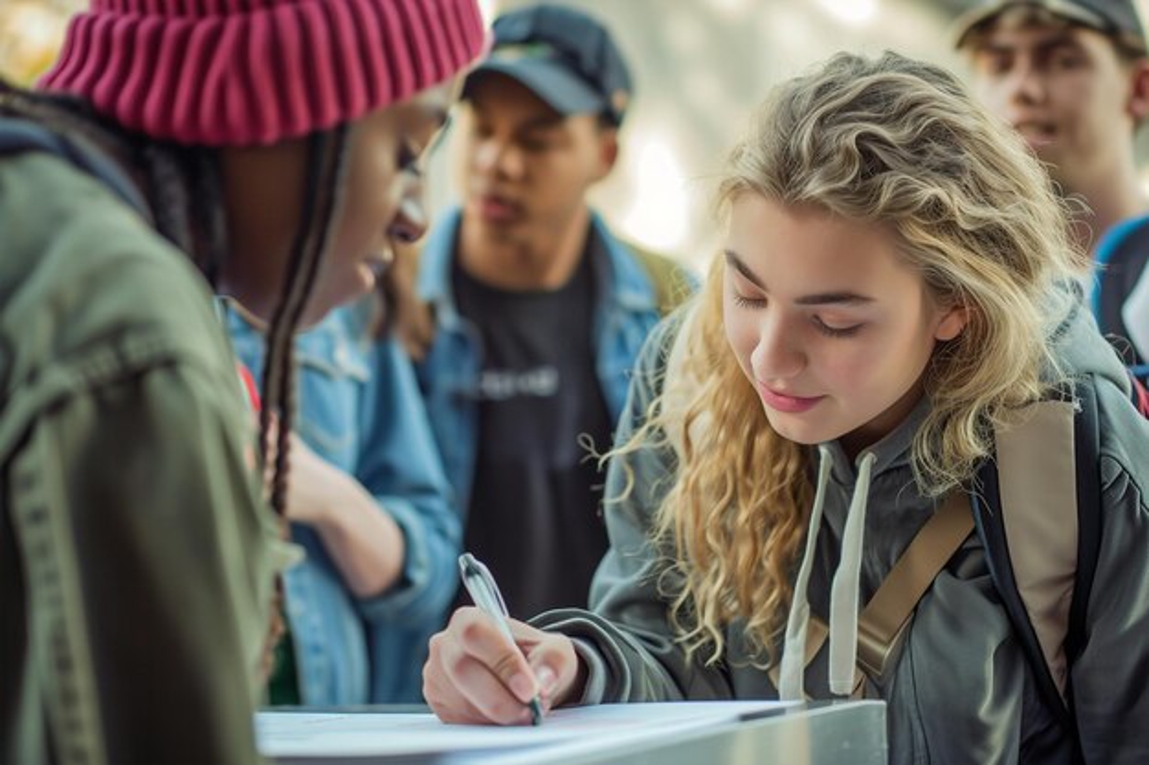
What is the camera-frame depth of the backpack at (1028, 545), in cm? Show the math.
Edges: (803, 551), (1079, 551)
True span across the line of sight ≈ 21.9 cm
Span in the image = 1079 - 803 = 276 px
Focal length ≈ 1590 px
Distance from the camera = focal length × true span / span in the image = 1590 × 21.9 / 276 = 126.2 cm
